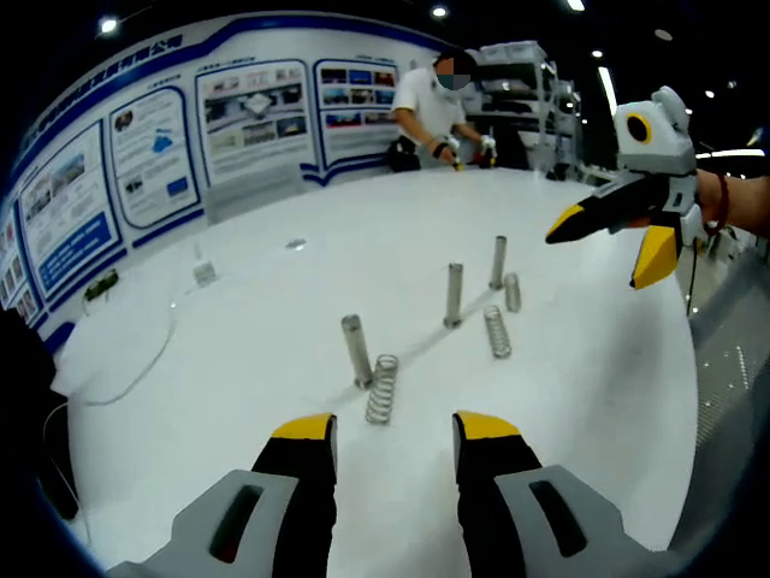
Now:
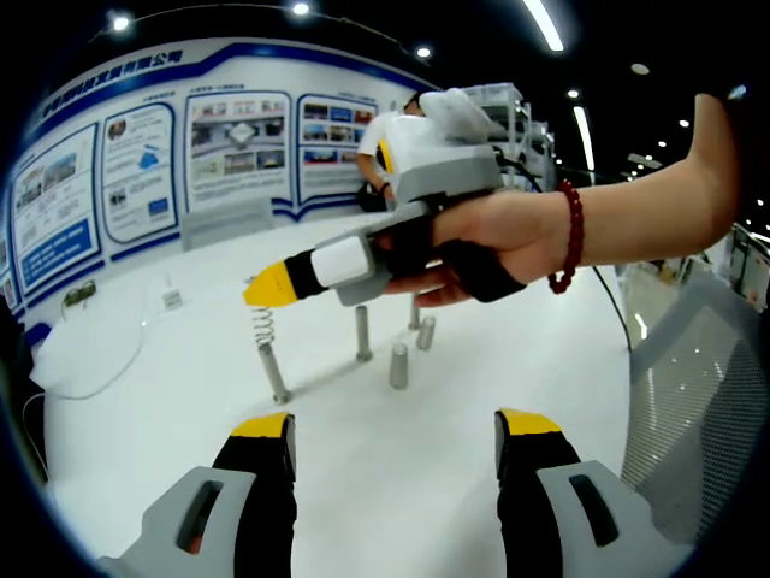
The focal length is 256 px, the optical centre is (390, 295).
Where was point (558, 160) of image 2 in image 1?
[584, 120]
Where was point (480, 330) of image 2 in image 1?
[561, 290]
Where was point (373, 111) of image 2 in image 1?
[393, 71]
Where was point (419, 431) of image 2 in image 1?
[532, 408]
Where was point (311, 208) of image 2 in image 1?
[338, 172]
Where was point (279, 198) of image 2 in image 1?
[305, 163]
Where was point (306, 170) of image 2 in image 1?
[329, 134]
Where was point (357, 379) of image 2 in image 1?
[450, 351]
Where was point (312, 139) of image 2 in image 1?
[332, 103]
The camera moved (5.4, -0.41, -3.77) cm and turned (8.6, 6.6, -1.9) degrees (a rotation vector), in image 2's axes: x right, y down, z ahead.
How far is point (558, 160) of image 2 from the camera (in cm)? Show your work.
Match in image 1: (584, 120)
Lens distortion: too large to triangulate
Depth by eye ≈ 384.8 cm
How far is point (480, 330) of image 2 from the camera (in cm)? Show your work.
Match in image 1: (561, 290)
Lens distortion: too large to triangulate
Depth by eye ≈ 30.2 cm
